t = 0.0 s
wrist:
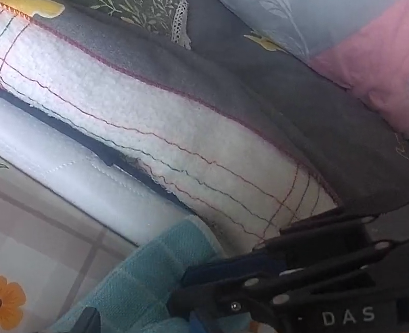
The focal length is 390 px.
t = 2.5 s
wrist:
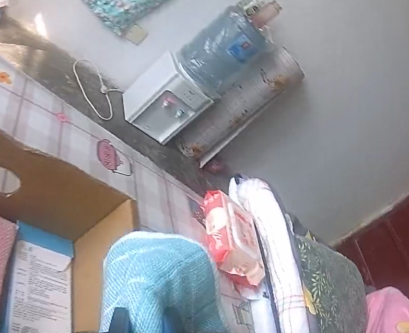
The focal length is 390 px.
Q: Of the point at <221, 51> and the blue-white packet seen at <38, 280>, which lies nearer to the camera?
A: the blue-white packet seen at <38, 280>
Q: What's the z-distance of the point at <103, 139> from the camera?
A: 25.8 in
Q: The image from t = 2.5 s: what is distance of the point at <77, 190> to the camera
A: 13.9 in
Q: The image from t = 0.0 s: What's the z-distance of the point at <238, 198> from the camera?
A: 10.5 in
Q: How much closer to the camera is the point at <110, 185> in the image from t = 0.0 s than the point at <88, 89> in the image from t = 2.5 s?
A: 58.6 in
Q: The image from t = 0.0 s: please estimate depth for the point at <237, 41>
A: 17.9 in
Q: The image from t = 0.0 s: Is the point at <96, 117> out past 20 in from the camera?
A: no
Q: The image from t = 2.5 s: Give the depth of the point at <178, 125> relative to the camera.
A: 75.1 in
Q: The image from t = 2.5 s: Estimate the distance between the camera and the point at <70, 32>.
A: 67.4 in
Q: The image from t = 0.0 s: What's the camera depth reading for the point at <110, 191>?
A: 10.7 in
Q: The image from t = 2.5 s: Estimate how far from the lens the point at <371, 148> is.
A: 98.3 in
